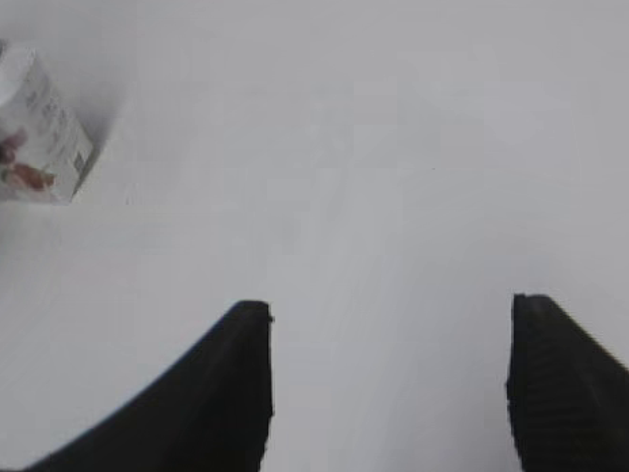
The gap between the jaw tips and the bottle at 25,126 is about 36.5 centimeters.
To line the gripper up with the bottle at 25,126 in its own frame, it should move 21.5 centimeters to the left and 4.8 centimeters down.
